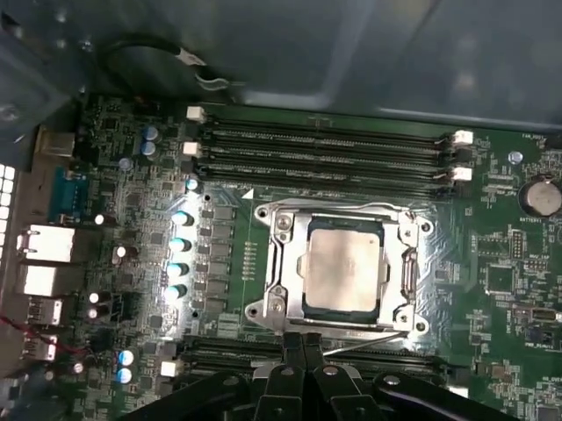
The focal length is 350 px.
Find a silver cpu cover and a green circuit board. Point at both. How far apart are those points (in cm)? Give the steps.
Silver cpu cover: pixel (336, 269), depth: about 19.0 cm
Green circuit board: pixel (490, 267), depth: about 19.9 cm
Gap in the image plane: about 9.0 cm
Depth gap = 19.9 - 19.0 = 0.9 cm
Total distance = sqrt(gap in the image plane^2 + depth gap^2) = sqrt(9.0^2 + 0.9^2) = 9.0 cm
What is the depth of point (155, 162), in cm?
20.2
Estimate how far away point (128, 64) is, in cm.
16.8
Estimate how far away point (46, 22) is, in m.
0.133
